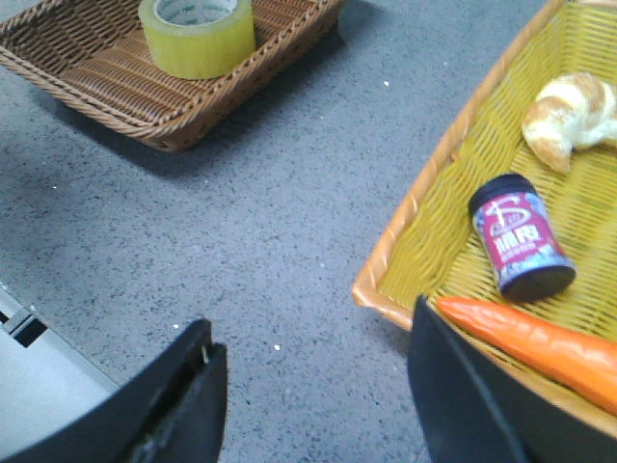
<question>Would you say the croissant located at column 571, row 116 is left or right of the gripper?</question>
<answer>right</answer>
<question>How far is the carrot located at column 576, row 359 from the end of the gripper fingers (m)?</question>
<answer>0.221 meters</answer>
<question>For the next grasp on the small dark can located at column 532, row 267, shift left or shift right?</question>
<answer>right</answer>
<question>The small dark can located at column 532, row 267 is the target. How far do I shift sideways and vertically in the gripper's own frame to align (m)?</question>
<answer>0.135 meters right, then 0.059 meters down</answer>
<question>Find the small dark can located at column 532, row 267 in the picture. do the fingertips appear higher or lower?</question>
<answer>lower</answer>
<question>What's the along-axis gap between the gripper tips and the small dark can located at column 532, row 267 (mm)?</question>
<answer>167 millimeters</answer>
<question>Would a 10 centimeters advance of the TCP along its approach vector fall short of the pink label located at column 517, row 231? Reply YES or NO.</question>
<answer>YES</answer>
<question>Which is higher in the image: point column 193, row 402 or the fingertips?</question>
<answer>the fingertips</answer>
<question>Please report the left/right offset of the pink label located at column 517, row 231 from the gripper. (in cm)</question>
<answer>13.3 centimeters right</answer>
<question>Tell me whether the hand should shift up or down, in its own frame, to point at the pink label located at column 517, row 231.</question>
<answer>down</answer>
